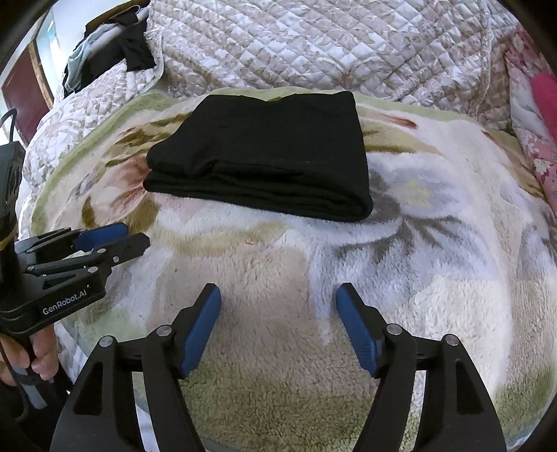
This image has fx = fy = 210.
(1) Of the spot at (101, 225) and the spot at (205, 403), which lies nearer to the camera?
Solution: The spot at (205, 403).
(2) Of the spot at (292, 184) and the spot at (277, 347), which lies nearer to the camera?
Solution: The spot at (277, 347).
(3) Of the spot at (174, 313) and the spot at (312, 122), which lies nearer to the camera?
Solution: The spot at (174, 313).
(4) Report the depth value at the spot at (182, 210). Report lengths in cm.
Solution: Approximately 17 cm.
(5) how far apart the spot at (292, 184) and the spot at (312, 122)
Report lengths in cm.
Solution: Approximately 10 cm.
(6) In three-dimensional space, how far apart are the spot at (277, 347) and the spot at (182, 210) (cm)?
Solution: Approximately 14 cm.
